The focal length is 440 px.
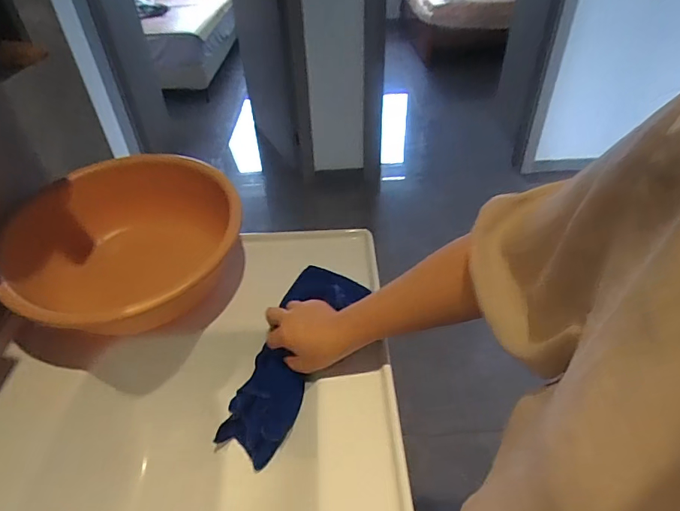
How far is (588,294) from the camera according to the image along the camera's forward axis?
0.285 metres

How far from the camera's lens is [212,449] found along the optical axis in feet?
2.023

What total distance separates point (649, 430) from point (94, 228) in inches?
28.79

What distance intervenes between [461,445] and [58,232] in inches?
45.53

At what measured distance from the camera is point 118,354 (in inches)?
24.07

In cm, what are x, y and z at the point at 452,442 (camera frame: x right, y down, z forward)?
(33.0, 55.1, 128.8)

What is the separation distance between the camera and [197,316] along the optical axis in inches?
25.85

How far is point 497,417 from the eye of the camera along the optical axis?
1.328m

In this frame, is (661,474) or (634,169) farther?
(634,169)

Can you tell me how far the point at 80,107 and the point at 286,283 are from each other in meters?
0.521

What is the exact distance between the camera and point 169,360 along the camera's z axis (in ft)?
2.102

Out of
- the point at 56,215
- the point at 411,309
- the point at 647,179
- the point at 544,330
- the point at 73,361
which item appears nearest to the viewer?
the point at 647,179

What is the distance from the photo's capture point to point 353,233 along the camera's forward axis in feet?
2.412

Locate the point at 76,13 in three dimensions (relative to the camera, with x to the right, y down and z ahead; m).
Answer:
(-1.203, -1.104, 1.995)

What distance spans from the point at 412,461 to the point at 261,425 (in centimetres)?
83.4

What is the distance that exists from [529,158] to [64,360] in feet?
7.363

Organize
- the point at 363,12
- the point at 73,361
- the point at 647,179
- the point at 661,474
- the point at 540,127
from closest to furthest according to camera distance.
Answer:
the point at 661,474
the point at 647,179
the point at 73,361
the point at 363,12
the point at 540,127

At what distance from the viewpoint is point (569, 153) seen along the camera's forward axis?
235.8cm

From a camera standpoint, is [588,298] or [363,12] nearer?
[588,298]

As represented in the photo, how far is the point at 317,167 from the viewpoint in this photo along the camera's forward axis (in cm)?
230.3

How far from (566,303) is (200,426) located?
52.2cm

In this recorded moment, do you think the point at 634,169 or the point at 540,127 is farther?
the point at 540,127

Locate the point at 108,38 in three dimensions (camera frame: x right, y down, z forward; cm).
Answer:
(-118.4, -110.7, 223.7)
